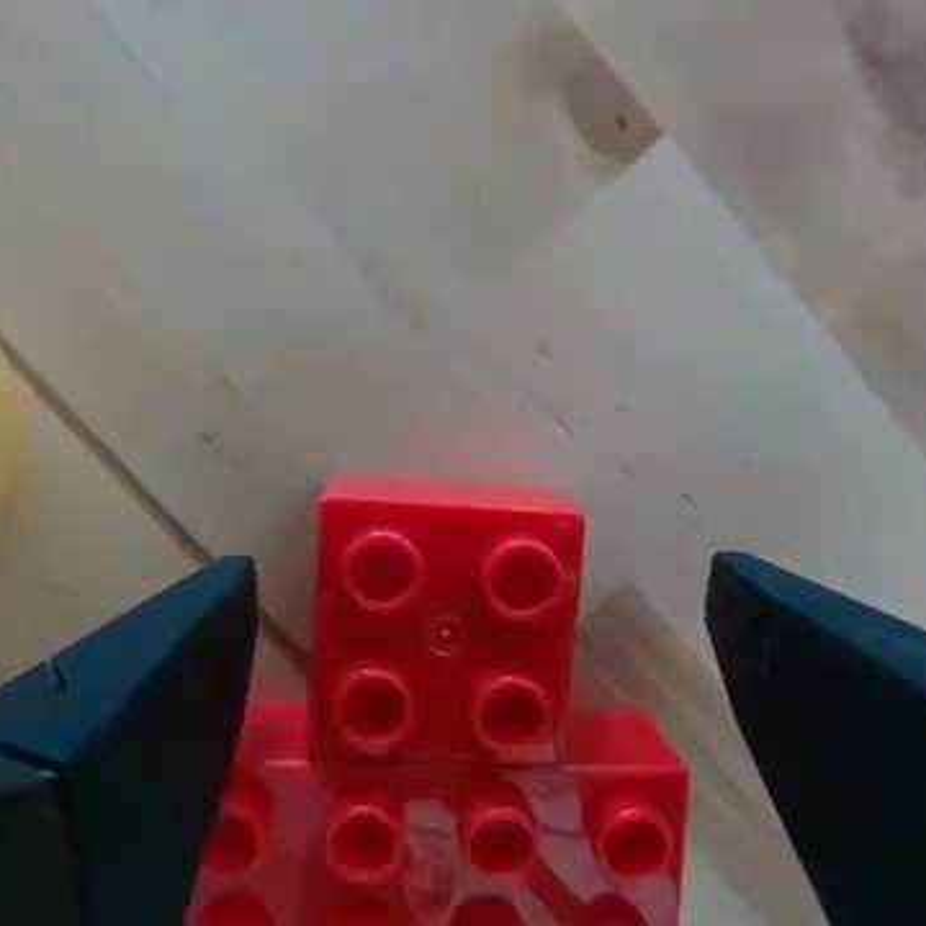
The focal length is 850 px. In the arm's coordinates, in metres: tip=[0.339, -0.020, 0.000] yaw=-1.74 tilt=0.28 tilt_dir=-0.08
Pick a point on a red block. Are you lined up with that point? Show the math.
Red block: pixel (448, 567)
Spot straight below the gripper: (506, 602)
Error right in the image: about -0.008 m
Error up in the image: about 0.007 m
Image right, in the arm's axes = (cos(yaw), sin(yaw)) = (cos(-1.74), sin(-1.74)) = (-0.168, -0.986)
Image up, in the arm's axes = (-sin(yaw), cos(yaw)) = (0.986, -0.168)
Move = error right * image right + error up * image up = -0.008 * (-0.168, -0.986) + 0.007 * (0.986, -0.168) = (0.008, 0.007) m
Target = tip + move = (0.339, -0.020) + (0.008, 0.007) = (0.347, -0.013) m
Length of the move = sqrt(0.008^2 + 0.007^2) = 0.011 m
Lined up (within 0.02 m)? 0.011 < 0.02, so yes
